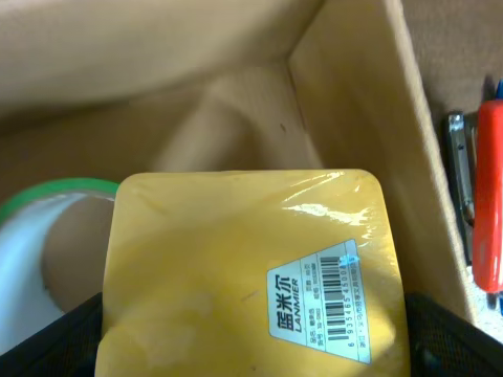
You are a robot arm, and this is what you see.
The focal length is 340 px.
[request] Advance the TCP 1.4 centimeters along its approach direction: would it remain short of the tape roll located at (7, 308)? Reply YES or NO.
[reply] YES
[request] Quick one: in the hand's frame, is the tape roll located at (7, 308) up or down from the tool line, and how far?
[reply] 3.5 centimeters down
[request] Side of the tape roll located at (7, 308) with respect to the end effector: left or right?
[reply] left
